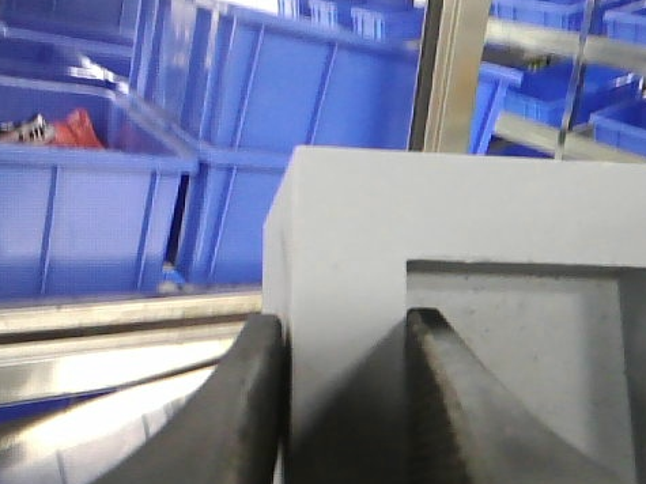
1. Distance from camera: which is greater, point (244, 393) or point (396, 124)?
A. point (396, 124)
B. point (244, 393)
A
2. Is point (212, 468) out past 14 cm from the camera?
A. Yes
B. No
B
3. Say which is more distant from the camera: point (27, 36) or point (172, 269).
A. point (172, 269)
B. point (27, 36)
B
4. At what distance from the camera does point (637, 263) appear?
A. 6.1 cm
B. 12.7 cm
B
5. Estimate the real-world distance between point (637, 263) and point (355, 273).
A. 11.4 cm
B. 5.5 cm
B
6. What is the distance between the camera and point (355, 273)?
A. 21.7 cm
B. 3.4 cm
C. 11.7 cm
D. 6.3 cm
C
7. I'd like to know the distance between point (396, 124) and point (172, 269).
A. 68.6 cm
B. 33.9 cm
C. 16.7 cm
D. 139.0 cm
B
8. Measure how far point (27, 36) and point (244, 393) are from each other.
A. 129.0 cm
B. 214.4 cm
A
